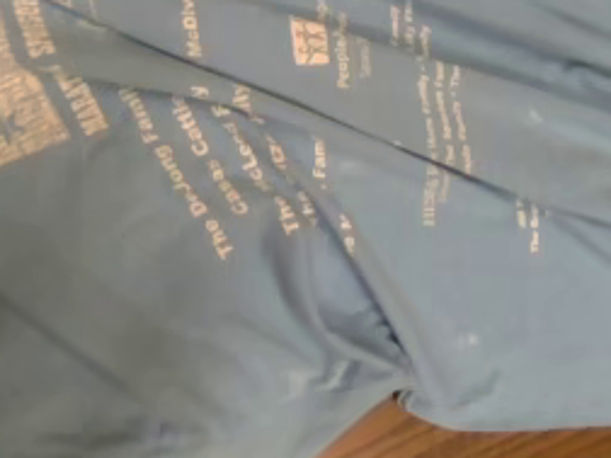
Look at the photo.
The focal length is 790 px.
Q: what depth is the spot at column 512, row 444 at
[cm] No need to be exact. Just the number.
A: 46
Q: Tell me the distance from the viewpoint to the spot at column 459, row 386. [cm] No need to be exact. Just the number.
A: 45
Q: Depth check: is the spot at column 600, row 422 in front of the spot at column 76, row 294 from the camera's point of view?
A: No.
